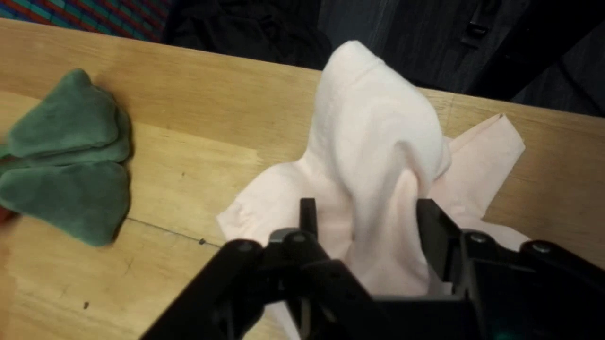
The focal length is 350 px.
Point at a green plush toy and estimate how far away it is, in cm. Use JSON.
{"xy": [68, 135], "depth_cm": 25.4}
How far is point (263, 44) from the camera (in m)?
1.19
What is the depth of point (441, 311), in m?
0.09
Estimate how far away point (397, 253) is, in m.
0.17
